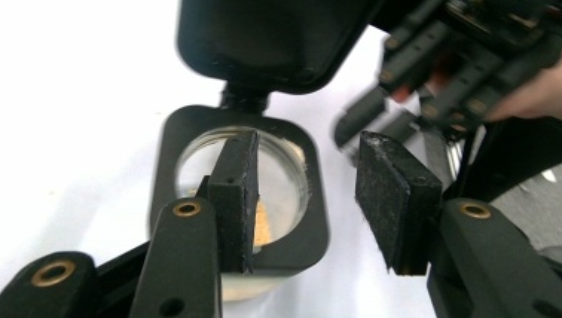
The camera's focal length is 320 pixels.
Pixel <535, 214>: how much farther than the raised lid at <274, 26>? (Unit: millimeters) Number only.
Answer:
1179
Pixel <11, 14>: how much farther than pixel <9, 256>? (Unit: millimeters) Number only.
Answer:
72
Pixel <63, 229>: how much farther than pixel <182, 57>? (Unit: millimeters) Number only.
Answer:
37
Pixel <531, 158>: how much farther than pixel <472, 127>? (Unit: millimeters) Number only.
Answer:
211
